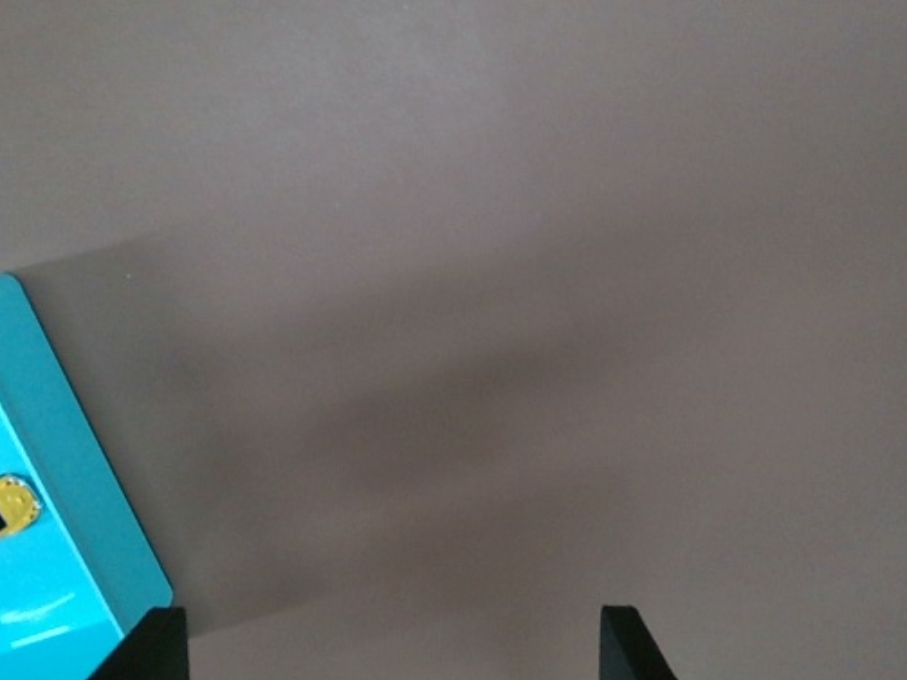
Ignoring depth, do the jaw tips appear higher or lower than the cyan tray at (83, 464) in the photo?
Lower.

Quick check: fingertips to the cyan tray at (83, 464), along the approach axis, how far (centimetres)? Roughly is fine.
36 centimeters.

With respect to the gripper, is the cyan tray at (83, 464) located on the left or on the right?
Left.

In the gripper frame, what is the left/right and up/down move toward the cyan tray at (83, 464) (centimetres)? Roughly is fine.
26 centimeters left; 5 centimeters down.

